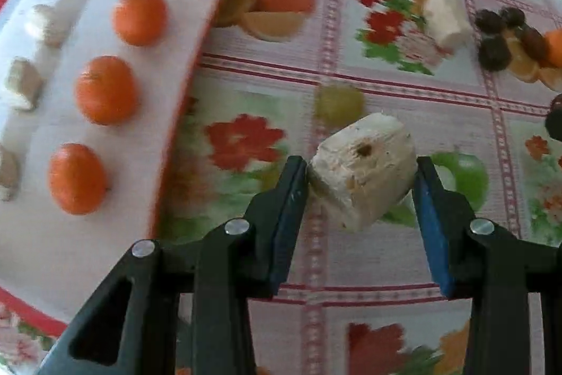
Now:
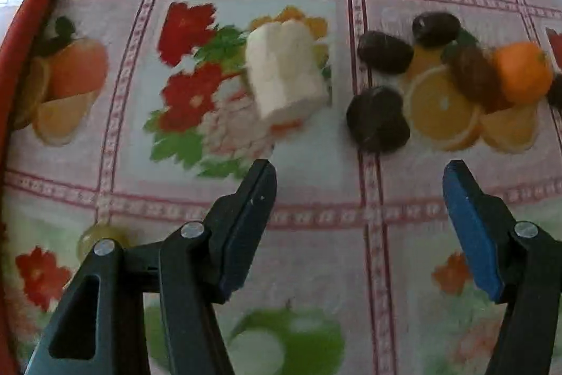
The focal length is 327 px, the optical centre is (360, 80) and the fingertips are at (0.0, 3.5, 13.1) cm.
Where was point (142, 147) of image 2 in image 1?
[356, 49]
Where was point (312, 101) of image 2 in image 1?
[469, 33]
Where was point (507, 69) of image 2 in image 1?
[552, 43]
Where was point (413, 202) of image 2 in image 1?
[512, 102]
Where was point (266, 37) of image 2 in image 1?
out of view
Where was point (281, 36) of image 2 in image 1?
out of view
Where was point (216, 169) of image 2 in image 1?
[409, 67]
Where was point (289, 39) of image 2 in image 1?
[454, 1]
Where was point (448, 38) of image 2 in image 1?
[517, 24]
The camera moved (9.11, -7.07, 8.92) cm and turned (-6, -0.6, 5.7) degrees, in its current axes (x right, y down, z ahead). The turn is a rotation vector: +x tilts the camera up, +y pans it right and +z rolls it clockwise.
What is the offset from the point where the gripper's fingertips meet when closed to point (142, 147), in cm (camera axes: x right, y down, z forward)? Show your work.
Match in image 1: (356, 49)
Lens distortion: too large to triangulate
Depth ~ 11.7 cm
Right of the camera ~ -9.4 cm
Down from the camera ~ 2.9 cm
From the fingertips = (right, down, depth) - fingertips = (-9.4, 2.9, 11.7) - (0.0, 3.5, 13.1) = (-9.4, -0.6, -1.4) cm
Is that point where the fingertips would close? no
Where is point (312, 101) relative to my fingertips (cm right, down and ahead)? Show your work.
Match in image 1: (469, 33)
Lens distortion: small
Corrected for the turn = (469, 33) rotated by (6, 0.6, -5.7) degrees = (468, -14)
Disparity in x = 468 - 312 = 156 px
Pixels from centre = 468 - 360 = 108 px
Depth = (focal length * move right - pixels from centre * move ahead) / disparity = (327 * 9.11 - 108 * 8.92) / 156 = (2978.97 - 963.36) / 156 = 2015.61 / 156 = 12.9 cm
Right of the camera = (x - centre x) * depth / focal length = (312 - 360) * 12.9 / 327 = -1.9 cm
Down from the camera = (y - centre y) * depth / focal length = (101 - 80) * 12.9 / 327 = 0.8 cm
From the fingertips = (right, down, depth) - fingertips = (-1.9, 0.8, 12.9) - (0.0, 3.5, 13.1) = (-1.9, -2.7, -0.2) cm
Is that point where the fingertips would close? no
